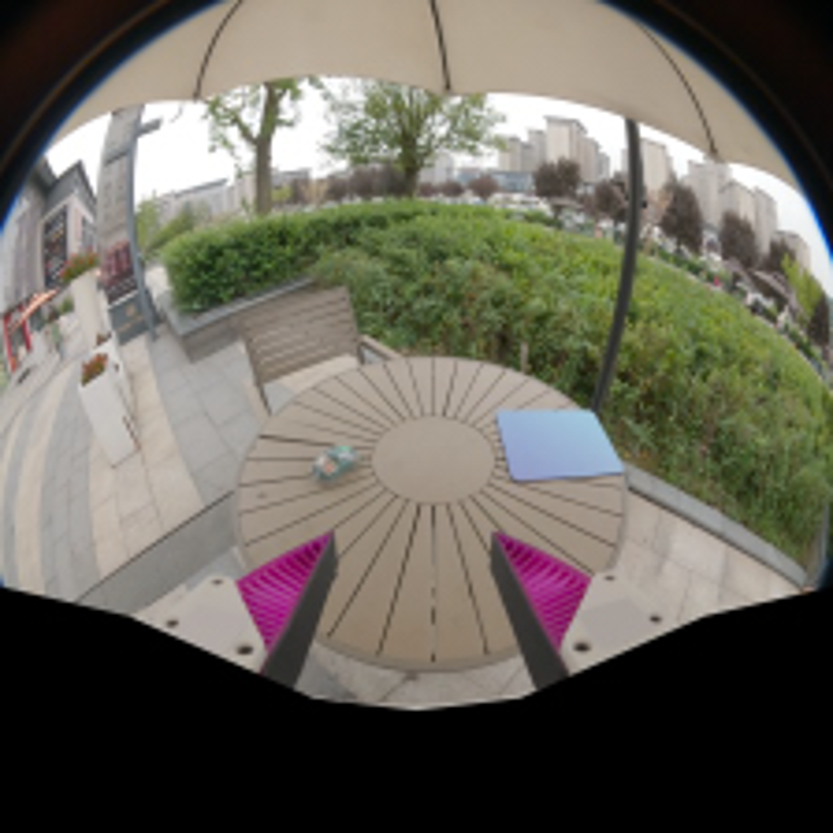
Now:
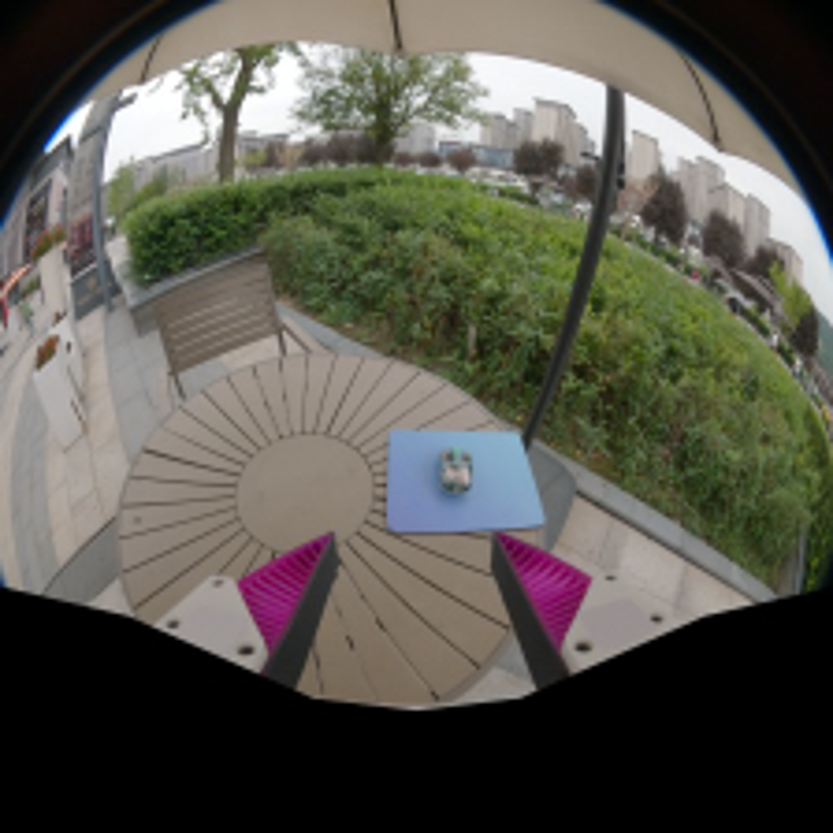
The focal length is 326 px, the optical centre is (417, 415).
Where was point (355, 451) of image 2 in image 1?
[470, 427]
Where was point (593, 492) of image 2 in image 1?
[642, 487]
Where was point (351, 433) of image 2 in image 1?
[464, 414]
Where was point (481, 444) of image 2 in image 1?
[567, 420]
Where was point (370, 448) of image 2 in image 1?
[483, 423]
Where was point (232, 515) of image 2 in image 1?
[373, 479]
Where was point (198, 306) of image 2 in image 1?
[282, 322]
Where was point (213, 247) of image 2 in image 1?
[262, 278]
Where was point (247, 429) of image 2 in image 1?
[369, 415]
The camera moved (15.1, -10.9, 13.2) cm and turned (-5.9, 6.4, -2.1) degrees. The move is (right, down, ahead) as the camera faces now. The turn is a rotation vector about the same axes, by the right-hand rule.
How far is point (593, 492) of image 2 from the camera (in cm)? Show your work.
Same point in image 1: (642, 487)
Lens distortion: too large to triangulate
Estimated depth: about 145.0 cm
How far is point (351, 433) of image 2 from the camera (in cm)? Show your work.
Same point in image 1: (464, 414)
Lens distortion: small
With the camera's turn undone = (464, 414) rotated by (5.9, -6.4, 2.1) degrees = (428, 382)
Shift in x = 428 - 351 = 77 px
Pixels from centre = 428 - 417 = 11 px
Depth = (focal length * move right - pixels from centre * move ahead) / shift = (326 * 15.1 - 11 * 13.2) / 77 = (4922.6 - 145.2) / 77 = 4777.4 / 77 = 62.0 cm
